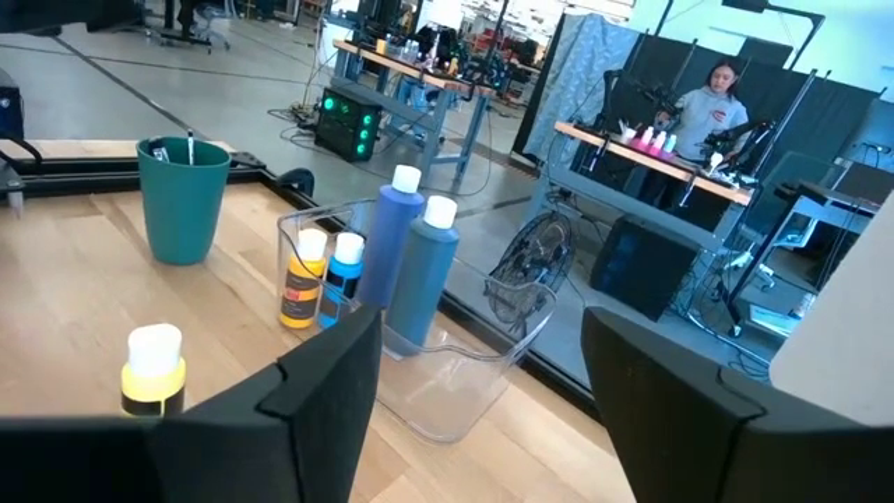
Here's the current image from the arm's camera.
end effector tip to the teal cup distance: 44.8 centimeters
